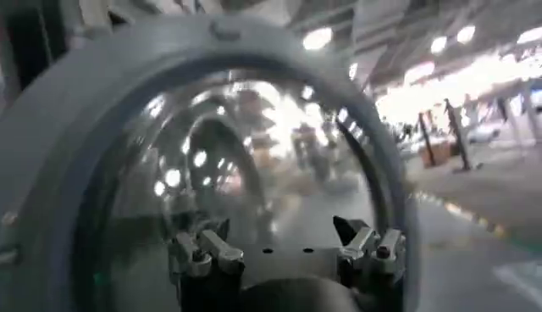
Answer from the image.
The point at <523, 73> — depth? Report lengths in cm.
Approximately 440.9 centimetres
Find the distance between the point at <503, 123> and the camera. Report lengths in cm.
Approximately 436.7 centimetres
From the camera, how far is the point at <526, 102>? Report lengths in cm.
Approximately 421.6 centimetres
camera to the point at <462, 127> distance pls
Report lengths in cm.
Approximately 460.8 centimetres
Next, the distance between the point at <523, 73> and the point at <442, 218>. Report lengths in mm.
Approximately 3814 millimetres
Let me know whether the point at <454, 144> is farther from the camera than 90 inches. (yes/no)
Yes
